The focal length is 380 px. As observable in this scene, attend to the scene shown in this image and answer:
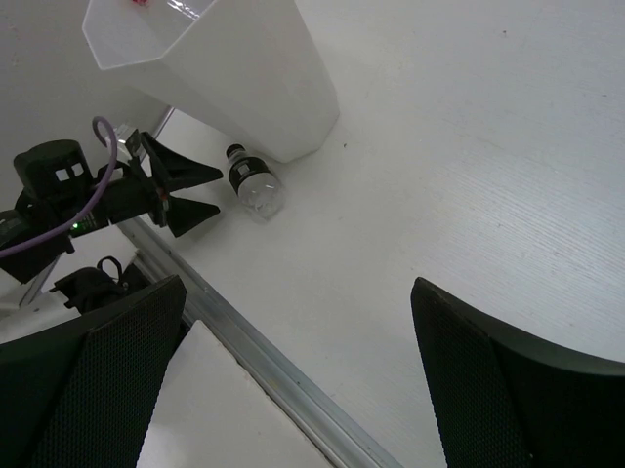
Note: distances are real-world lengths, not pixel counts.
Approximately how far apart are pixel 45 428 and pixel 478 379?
9.2 cm

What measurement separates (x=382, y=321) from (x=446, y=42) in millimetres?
401

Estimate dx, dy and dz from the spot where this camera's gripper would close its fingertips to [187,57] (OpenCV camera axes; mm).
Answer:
(-109, -184, 198)

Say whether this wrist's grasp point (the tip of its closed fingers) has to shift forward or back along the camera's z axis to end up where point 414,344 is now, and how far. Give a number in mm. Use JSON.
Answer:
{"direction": "forward", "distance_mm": 312}

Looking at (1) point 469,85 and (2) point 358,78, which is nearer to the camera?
(1) point 469,85

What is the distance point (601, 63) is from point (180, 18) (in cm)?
51.7

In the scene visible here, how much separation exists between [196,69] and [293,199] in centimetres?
26.2

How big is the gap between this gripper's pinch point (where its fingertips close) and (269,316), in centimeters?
42.6

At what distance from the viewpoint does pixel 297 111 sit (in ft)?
1.639

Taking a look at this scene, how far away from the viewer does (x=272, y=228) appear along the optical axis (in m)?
0.595

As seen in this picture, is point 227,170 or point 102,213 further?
point 227,170

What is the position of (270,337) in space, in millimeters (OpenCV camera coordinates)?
(-62, 141, 552)

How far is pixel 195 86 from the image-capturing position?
38.1 centimetres

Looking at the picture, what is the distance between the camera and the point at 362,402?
47.2 centimetres

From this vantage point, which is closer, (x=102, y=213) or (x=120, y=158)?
(x=102, y=213)

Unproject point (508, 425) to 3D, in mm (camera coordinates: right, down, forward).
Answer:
(39, 37, 75)

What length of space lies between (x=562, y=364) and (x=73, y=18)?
0.821 meters

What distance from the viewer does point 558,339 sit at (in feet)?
1.306

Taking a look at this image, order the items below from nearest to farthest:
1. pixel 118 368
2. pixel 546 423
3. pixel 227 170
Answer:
pixel 546 423
pixel 118 368
pixel 227 170

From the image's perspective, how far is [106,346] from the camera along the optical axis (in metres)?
0.094

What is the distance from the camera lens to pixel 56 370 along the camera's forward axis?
0.075 m

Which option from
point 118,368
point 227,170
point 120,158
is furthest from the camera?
point 227,170

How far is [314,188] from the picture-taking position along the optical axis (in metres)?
0.578

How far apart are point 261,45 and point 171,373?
0.501 metres

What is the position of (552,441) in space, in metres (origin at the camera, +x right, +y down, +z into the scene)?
(0.041, 0.034, 0.064)

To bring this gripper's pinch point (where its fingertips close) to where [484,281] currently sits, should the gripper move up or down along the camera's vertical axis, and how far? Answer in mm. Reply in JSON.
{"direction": "down", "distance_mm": 32}

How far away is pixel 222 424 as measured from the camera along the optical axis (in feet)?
1.791
